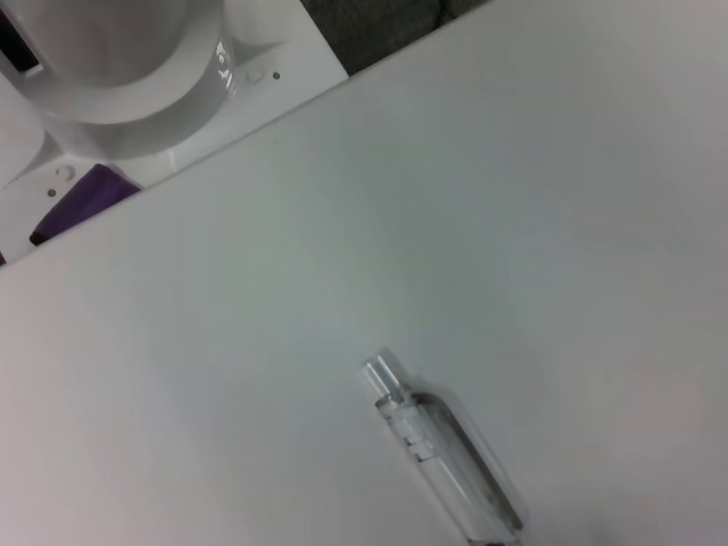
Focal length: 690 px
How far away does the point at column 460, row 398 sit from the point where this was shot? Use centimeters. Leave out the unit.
18.7

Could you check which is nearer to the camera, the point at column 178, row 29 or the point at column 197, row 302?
point at column 197, row 302

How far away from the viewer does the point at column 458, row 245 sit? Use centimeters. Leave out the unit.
19.6

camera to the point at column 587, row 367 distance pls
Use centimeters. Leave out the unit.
19.4

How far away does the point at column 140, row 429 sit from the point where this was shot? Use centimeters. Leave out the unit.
17.7

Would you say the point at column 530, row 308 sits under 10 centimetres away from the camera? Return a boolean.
false

